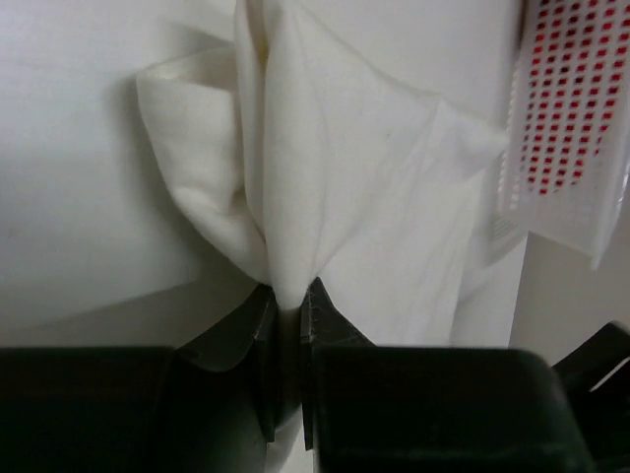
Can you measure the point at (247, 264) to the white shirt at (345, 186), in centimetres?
My estimate is 8 cm.
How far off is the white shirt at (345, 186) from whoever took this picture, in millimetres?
I'd say 190 mm.
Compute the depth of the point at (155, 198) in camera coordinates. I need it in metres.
The camera is 0.13 m from the point at (155, 198).
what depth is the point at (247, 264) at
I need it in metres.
It's roughly 0.13 m from the lens.
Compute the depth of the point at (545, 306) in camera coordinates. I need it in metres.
Roughly 0.64 m.
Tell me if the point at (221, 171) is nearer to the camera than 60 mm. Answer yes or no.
no
